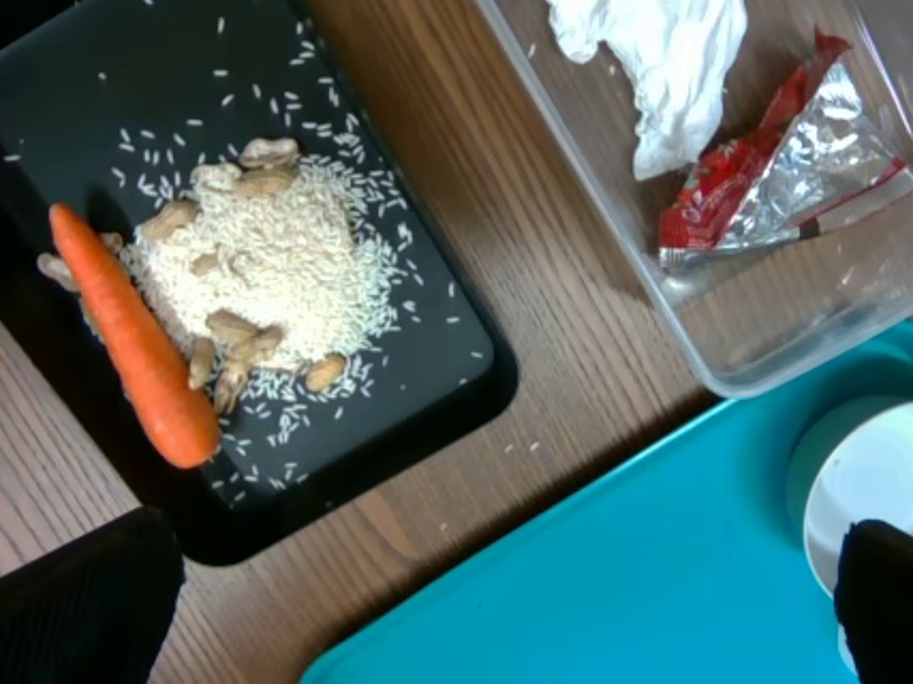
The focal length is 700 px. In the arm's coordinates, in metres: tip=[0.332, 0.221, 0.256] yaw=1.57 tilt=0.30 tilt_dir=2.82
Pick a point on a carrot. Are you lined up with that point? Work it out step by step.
Carrot: pixel (174, 407)
Spot straight below the gripper: (460, 278)
Offset right in the image ≈ -0.135 m
Offset up in the image ≈ -0.057 m
Image right, in the arm's axes = (cos(yaw), sin(yaw)) = (cos(1.57), sin(1.57)) = (0.001, 1.000)
Image up, in the arm's axes = (-sin(yaw), cos(yaw)) = (-1.000, 0.001)
Move = offset right × image right + offset up × image up = -0.135 × (0.001, 1.000) + (-0.057) × (-1.000, 0.001) = (0.057, -0.135) m
New position = tip + move = (0.332, 0.221) + (0.057, -0.135) = (0.389, 0.086) m
Distance to move = √(0.057² + (-0.135)²) = 0.147 m
Lined up (within 0.02 m)? 0.147 ≥ 0.02, so no
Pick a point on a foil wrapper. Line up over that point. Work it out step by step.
Foil wrapper: pixel (792, 182)
Spot straight below the gripper: (460, 278)
Offset right in the image ≈ 0.148 m
Offset up in the image ≈ 0.049 m
Image right, in the arm's axes = (cos(yaw), sin(yaw)) = (cos(1.57), sin(1.57)) = (0.001, 1.000)
Image up, in the arm's axes = (-sin(yaw), cos(yaw)) = (-1.000, 0.001)
Move = offset right × image right + offset up × image up = 0.148 × (0.001, 1.000) + 0.049 × (-1.000, 0.001) = (-0.049, 0.148) m
New position = tip + move = (0.332, 0.221) + (-0.049, 0.148) = (0.283, 0.369) m
Distance to move = √((-0.049)² + 0.148²) = 0.156 m
Lined up already (within 0.02 m)? 0.156 ≥ 0.02, so no
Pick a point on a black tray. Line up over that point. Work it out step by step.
Black tray: pixel (69, 52)
Spot straight below the gripper: (460, 278)
Offset right in the image ≈ -0.179 m
Offset up in the image ≈ 0.105 m
Image right, in the arm's axes = (cos(yaw), sin(yaw)) = (cos(1.57), sin(1.57)) = (0.001, 1.000)
Image up, in the arm's axes = (-sin(yaw), cos(yaw)) = (-1.000, 0.001)
Move = offset right × image right + offset up × image up = -0.179 × (0.001, 1.000) + 0.105 × (-1.000, 0.001) = (-0.105, -0.179) m
New position = tip + move = (0.332, 0.221) + (-0.105, -0.179) = (0.227, 0.042) m
Distance to move = √((-0.105)² + (-0.179)²) = 0.208 m
Lined up already (within 0.02 m)? 0.208 ≥ 0.02, so no
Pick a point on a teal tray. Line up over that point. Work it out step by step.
Teal tray: pixel (648, 586)
Spot straight below the gripper: (460, 278)
Offset right in the image ≈ 0.105 m
Offset up in the image ≈ -0.176 m
Image right, in the arm's axes = (cos(yaw), sin(yaw)) = (cos(1.57), sin(1.57)) = (0.001, 1.000)
Image up, in the arm's axes = (-sin(yaw), cos(yaw)) = (-1.000, 0.001)
Move = offset right × image right + offset up × image up = 0.105 × (0.001, 1.000) + (-0.176) × (-1.000, 0.001) = (0.176, 0.105) m
New position = tip + move = (0.332, 0.221) + (0.176, 0.105) = (0.508, 0.326) m
Distance to move = √(0.176² + 0.105²) = 0.205 m
Lined up already (within 0.02 m)? 0.205 ≥ 0.02, so no
